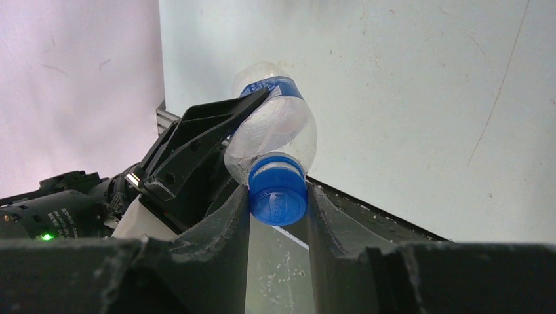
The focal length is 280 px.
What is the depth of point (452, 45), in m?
0.28
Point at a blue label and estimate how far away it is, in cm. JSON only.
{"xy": [280, 84], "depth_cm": 24.9}
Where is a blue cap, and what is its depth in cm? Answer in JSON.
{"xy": [277, 184], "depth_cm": 13.8}
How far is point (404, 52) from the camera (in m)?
0.32
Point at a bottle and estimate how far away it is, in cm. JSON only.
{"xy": [256, 165], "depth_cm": 15.6}
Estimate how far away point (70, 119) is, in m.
0.62
